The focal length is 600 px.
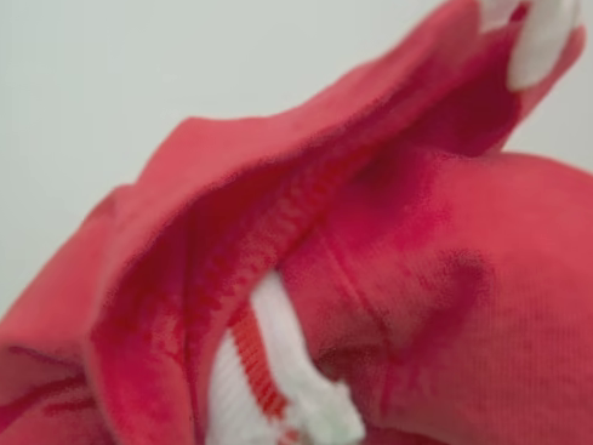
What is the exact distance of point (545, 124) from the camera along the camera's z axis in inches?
22.81

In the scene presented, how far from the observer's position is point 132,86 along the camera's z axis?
1.910 feet

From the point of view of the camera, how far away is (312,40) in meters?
0.57

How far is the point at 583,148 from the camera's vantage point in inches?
23.03

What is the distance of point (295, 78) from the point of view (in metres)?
0.58

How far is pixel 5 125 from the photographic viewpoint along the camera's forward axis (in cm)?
58.9

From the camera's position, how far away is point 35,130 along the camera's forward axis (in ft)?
1.93
